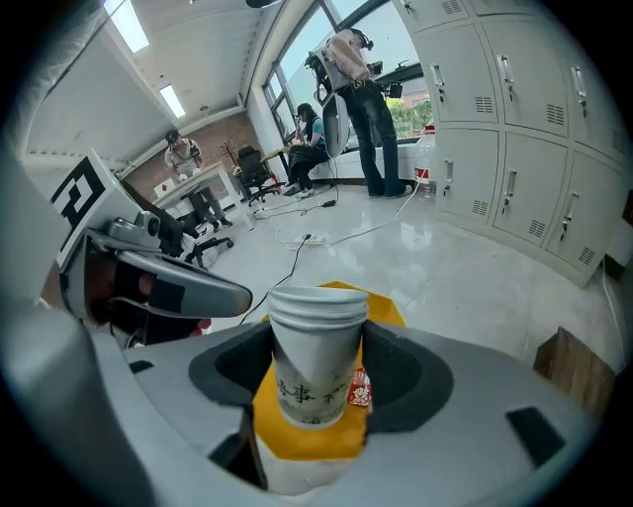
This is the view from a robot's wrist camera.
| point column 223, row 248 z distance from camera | 143.3 cm. |
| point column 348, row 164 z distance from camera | 164.8 cm. |
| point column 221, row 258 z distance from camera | 122.3 cm. |
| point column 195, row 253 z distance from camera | 105.8 cm. |
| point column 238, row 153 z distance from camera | 259.3 cm. |
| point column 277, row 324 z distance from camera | 8.0 cm. |
